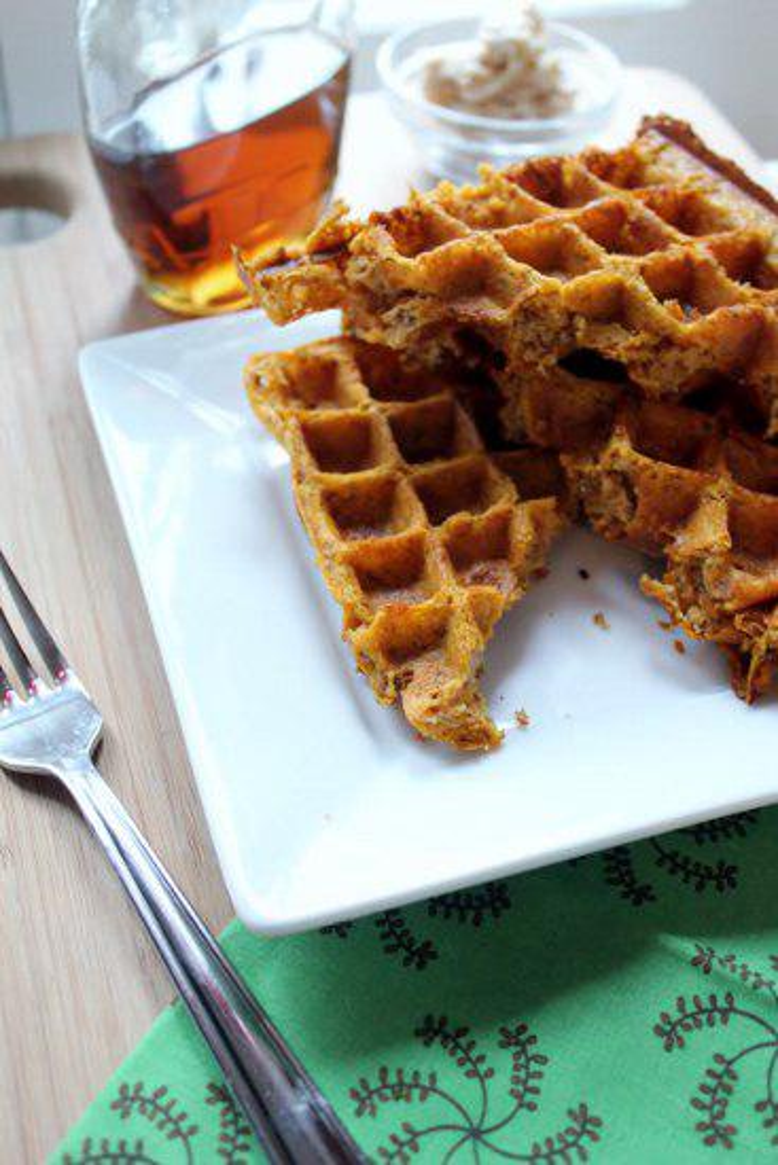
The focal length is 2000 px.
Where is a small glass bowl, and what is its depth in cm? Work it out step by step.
Location: (494, 134)
Endpoints: (391, 102), (617, 98)
Span in pixels = sqrt((617 - 391)^2 + (102 - 98)^2) = 226 px
Physical span ≈ 7.5 cm
Distance from the camera = focal length * physical span / span in pixels = 2000 * 7.5 / 226 = 66.4 cm
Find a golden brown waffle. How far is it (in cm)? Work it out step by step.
Location: (408, 522)
Endpoints: (331, 339), (497, 742)
Span in pixels = sqrt((497 - 331)^2 + (742 - 339)^2) = 436 px
Physical span ≈ 10.9 cm
Distance from the camera = focal length * physical span / span in pixels = 2000 * 10.9 / 436 = 50.0 cm
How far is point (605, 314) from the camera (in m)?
0.496
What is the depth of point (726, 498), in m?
0.488
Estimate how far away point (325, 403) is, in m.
0.530
